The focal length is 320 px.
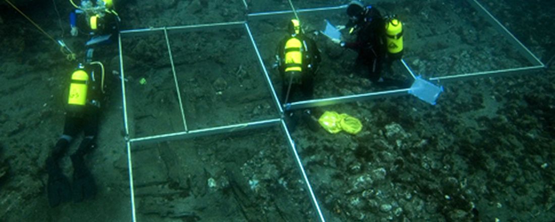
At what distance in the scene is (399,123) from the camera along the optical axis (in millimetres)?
5988

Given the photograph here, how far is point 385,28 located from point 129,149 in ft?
15.3

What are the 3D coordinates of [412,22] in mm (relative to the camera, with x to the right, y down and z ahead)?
(3474, -2271, 8227)

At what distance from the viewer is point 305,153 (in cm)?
544

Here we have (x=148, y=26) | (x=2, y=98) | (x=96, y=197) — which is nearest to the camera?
(x=96, y=197)

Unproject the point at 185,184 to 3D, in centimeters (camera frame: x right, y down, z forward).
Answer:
(-142, 114, 493)

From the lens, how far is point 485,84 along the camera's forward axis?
274 inches

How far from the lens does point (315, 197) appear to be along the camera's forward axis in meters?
4.73

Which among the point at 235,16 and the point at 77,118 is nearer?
the point at 77,118

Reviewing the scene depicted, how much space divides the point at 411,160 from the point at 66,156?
18.5 feet

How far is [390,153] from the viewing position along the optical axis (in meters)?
5.49

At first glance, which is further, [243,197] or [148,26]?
[148,26]

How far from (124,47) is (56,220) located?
3.67 meters

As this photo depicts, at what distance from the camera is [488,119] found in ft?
20.7

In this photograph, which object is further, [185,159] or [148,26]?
[148,26]

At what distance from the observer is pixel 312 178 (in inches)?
203

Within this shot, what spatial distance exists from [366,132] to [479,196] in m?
2.01

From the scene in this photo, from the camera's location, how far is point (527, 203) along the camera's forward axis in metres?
5.20

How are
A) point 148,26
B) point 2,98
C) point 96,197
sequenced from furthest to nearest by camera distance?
point 148,26 > point 2,98 > point 96,197

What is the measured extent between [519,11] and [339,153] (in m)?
7.76

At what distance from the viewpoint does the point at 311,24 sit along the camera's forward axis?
7.83 m

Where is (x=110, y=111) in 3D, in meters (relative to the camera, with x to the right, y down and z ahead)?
(-2.98, 0.00, 5.73)

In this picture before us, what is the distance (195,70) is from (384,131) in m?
3.87
